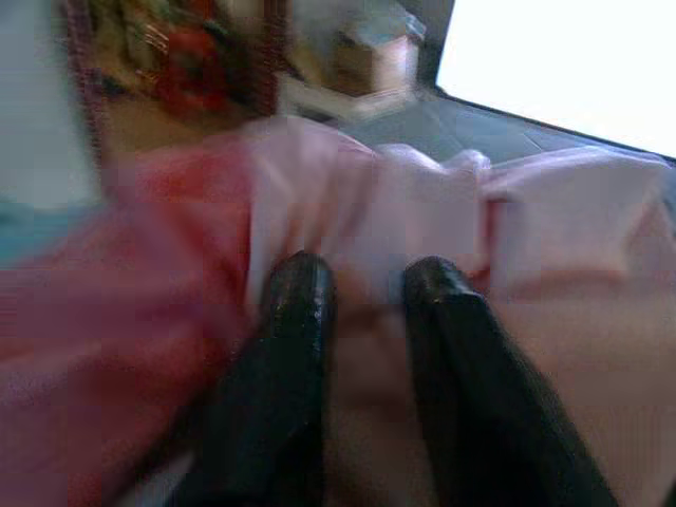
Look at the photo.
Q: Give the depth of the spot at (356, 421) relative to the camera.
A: 8.6 cm
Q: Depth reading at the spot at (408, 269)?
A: 9.9 cm
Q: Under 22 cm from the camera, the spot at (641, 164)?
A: Yes
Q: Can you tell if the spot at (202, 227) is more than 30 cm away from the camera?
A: No
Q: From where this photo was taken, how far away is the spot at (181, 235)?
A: 10.2 cm
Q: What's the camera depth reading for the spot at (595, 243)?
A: 11.0 cm
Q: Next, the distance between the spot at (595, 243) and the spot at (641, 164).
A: 3.5 cm
